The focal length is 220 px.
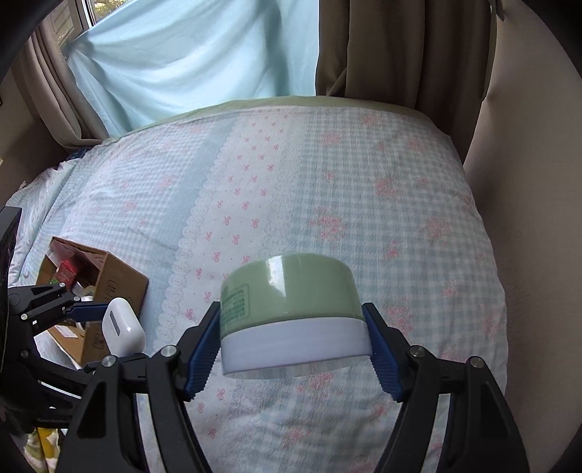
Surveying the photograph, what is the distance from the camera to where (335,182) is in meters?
0.346

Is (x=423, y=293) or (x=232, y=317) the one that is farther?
(x=423, y=293)

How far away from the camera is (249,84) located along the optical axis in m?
0.684

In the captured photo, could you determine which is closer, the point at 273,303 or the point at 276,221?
the point at 273,303

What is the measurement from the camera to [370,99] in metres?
0.504

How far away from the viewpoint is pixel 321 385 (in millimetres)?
215

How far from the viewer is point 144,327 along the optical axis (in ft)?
0.906

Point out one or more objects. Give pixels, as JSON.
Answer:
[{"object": "beige wall", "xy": [516, 145]}]

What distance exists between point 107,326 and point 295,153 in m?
0.391

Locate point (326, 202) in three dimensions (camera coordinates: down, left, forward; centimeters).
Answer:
(-7.1, -5.3, 32.9)

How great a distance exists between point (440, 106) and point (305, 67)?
1.576ft

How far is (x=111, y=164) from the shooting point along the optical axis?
1.764ft

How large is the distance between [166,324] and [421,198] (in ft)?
1.434

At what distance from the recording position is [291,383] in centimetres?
22.2

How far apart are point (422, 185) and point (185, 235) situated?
1.337 feet

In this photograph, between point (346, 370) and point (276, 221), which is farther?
point (276, 221)

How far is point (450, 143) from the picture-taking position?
40.3cm

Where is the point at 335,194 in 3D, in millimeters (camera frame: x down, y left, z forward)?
(-85, -69, 334)
